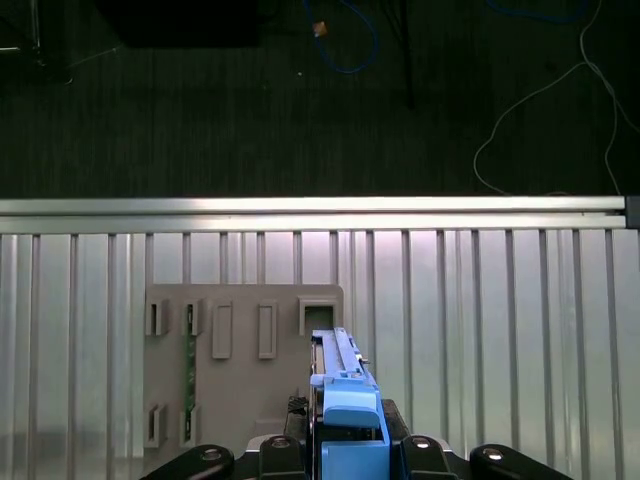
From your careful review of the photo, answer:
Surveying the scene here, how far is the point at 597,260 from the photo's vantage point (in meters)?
0.452

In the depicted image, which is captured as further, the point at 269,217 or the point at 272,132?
the point at 272,132

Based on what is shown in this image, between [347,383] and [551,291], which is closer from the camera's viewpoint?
[347,383]

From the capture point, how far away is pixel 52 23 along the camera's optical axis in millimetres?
1223

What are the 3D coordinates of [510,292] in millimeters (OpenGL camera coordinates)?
(215, -54, -445)

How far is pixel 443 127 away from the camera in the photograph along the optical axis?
4.249ft

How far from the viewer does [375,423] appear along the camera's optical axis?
11.8 cm

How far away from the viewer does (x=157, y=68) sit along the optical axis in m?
1.245

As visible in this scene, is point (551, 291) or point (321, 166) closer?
point (551, 291)

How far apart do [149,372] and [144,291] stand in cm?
8.5

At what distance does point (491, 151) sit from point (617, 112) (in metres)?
0.480

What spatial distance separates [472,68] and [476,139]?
24.1 centimetres

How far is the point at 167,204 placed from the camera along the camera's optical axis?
16.66 inches

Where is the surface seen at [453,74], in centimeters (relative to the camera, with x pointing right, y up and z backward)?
(44.3, 56.7, -130.4)

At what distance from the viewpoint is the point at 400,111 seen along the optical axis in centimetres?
128.8

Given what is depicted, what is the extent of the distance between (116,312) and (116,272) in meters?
0.042

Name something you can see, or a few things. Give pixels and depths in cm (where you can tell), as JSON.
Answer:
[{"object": "fixture plate", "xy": [245, 350], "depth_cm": 41.1}, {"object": "disk", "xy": [335, 361]}, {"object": "bench slats", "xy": [500, 331], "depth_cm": 44.2}]

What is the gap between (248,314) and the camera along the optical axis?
412mm
